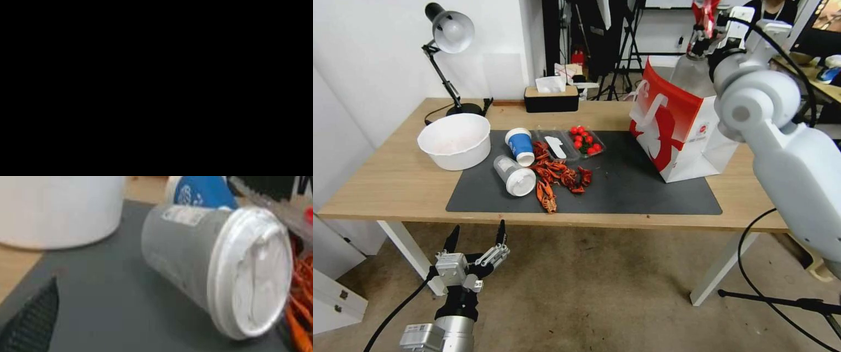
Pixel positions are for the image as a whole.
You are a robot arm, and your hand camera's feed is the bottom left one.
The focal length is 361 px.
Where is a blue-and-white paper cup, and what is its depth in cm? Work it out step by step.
Pixel: (197, 186)
Edges: (168, 177), (228, 182)
Apparent size = sqrt((228 - 168)^2 + (182 - 177)^2) = 60 px
Actual size ≈ 8.0 cm
Depth = focal length * actual size / apparent size = 361 * 8.0 / 60 = 48.1 cm
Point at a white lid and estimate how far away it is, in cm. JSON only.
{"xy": [220, 264], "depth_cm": 27.9}
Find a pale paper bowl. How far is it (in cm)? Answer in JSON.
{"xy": [41, 178], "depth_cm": 38.2}
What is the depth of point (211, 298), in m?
0.29
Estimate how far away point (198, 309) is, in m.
0.35
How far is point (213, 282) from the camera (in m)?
0.28
